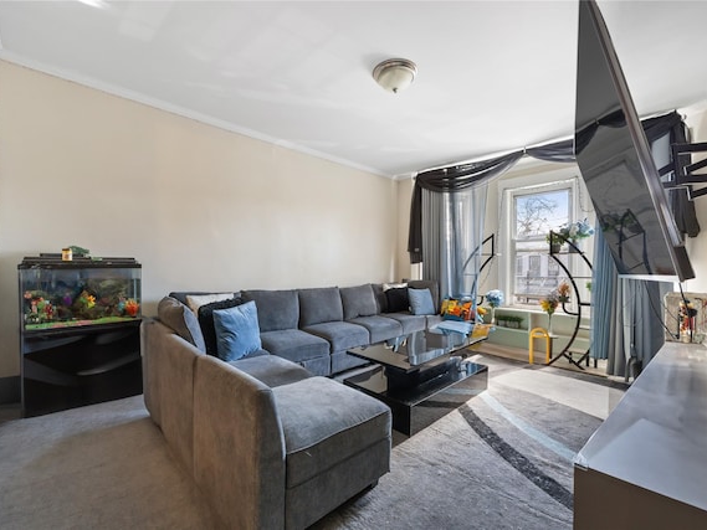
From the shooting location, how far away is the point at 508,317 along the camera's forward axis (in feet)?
14.5

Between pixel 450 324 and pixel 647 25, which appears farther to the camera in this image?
pixel 450 324

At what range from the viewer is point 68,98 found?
262cm

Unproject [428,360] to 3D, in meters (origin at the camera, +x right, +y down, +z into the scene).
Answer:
(0.55, 0.71, 2.46)

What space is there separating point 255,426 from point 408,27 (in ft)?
7.42

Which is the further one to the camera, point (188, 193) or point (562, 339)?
point (562, 339)

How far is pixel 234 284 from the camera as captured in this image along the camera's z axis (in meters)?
3.58

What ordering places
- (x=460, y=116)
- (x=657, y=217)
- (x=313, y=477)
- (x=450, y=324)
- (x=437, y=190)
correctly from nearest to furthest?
1. (x=657, y=217)
2. (x=313, y=477)
3. (x=460, y=116)
4. (x=450, y=324)
5. (x=437, y=190)

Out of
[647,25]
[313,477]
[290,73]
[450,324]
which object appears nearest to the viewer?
[313,477]

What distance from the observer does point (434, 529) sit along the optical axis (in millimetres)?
1434

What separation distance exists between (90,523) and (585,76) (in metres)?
2.52

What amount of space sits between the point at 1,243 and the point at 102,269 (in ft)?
2.20

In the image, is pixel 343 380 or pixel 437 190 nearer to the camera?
pixel 343 380

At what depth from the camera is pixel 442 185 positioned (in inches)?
182

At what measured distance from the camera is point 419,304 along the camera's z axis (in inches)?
172

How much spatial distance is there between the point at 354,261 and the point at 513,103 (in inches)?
108

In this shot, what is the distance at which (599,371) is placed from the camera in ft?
11.7

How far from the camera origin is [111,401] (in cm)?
257

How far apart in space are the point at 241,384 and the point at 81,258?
2.08 m

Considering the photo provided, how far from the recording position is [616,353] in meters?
3.33

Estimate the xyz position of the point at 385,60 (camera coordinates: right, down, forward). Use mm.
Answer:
(223, -1419, 2301)

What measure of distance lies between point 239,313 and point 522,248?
3739mm

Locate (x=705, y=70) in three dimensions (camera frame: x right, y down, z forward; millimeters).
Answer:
(2458, -1365, 2347)
